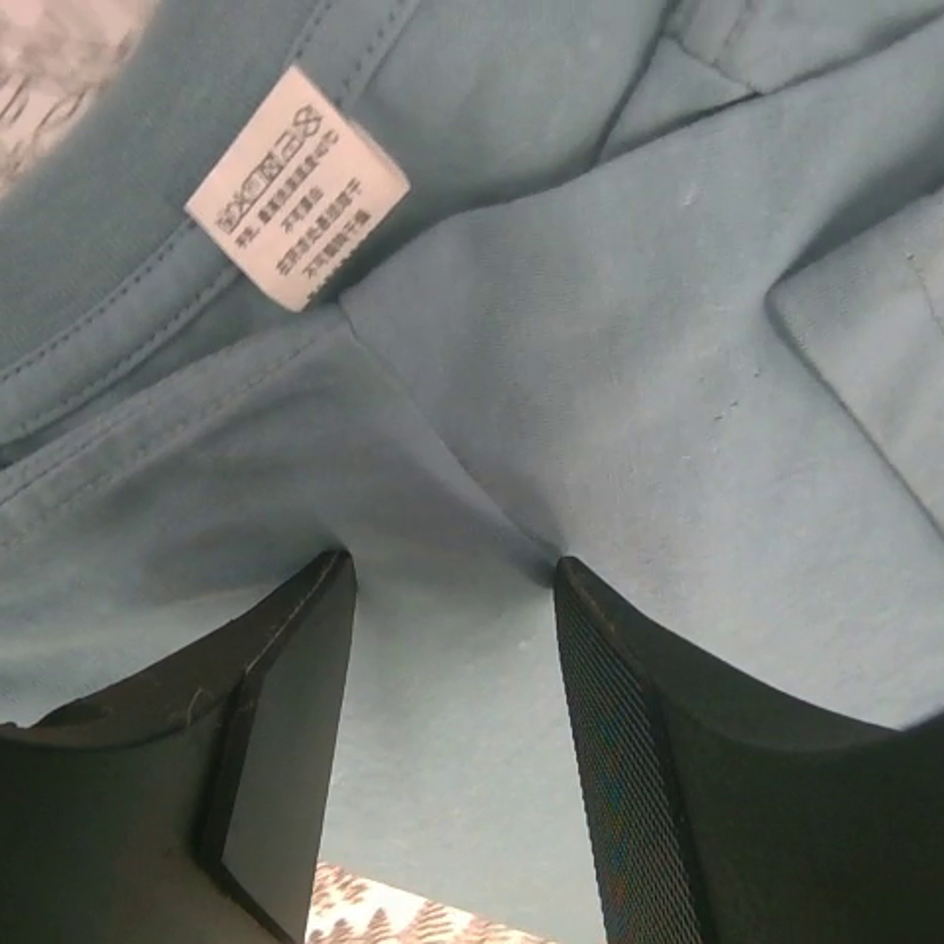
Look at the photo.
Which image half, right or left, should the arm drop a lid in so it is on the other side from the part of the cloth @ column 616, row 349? left
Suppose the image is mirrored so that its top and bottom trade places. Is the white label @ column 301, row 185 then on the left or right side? left
